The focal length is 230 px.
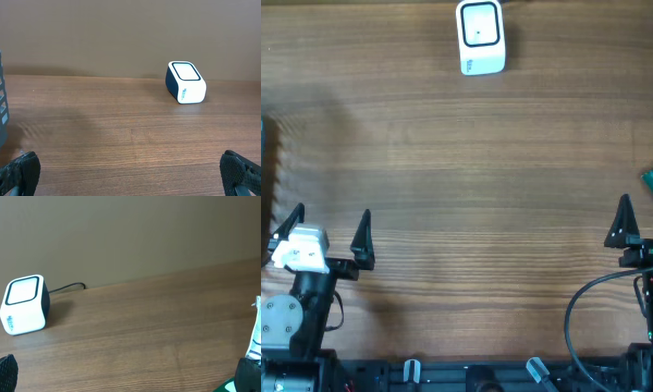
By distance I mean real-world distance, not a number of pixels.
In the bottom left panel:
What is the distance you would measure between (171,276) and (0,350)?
0.43 meters

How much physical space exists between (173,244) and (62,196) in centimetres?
30.1

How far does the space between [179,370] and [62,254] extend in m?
0.42

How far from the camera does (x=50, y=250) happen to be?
0.59m

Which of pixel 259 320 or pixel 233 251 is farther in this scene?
pixel 233 251

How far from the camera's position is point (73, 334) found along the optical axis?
0.45 meters

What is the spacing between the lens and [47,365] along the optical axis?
1.269ft

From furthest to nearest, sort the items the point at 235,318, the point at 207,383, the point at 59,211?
the point at 59,211 → the point at 235,318 → the point at 207,383

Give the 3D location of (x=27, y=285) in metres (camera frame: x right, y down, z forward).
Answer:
(-0.237, -0.020, 0.517)

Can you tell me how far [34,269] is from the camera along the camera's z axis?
1.995ft

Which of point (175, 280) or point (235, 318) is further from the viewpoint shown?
point (175, 280)

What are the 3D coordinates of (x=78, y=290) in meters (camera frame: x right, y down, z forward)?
(-0.147, -0.011, 0.641)

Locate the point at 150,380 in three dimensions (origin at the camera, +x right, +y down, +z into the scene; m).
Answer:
(0.028, 0.121, 0.324)

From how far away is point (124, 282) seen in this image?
630mm

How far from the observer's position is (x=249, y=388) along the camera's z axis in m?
0.09

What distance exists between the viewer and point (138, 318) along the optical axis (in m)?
0.47

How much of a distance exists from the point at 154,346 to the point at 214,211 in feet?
1.25

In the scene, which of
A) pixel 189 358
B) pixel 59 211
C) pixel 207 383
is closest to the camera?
pixel 207 383

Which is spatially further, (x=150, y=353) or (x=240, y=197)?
(x=240, y=197)

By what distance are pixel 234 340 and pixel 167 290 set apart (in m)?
0.22

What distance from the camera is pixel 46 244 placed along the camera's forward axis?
0.58 m

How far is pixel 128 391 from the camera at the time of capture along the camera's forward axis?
0.32 metres

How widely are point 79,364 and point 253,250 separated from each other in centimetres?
53.3
